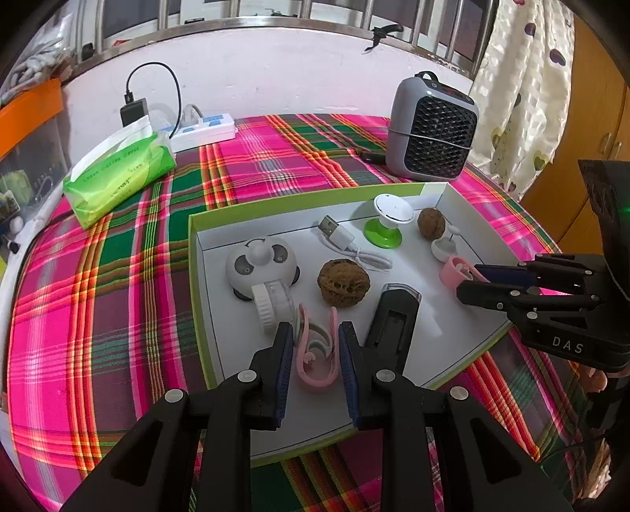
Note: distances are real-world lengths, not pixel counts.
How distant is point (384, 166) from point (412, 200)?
0.351 feet

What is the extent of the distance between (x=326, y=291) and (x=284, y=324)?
35 mm

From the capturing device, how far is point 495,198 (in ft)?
1.002

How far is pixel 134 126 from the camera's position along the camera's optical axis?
185mm

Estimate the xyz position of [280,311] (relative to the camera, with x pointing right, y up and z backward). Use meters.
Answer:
(-0.017, -0.022, -0.119)

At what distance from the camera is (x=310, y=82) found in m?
0.395

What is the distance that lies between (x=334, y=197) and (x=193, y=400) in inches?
6.31

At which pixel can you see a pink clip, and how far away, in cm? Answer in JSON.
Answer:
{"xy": [317, 356], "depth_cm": 11.8}

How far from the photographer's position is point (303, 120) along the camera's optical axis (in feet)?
1.299

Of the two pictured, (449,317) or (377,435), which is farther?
(449,317)

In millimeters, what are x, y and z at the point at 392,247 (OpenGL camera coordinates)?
(63, 17, -189)

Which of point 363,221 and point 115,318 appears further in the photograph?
point 363,221

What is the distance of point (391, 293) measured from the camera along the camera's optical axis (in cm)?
13.8

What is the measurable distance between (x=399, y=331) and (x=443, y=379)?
3.5 cm

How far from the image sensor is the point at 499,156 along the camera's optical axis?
55.9 centimetres

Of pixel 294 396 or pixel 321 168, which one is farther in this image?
pixel 321 168

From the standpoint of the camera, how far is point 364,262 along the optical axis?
0.580 ft

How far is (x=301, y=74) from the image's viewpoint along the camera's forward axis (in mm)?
375
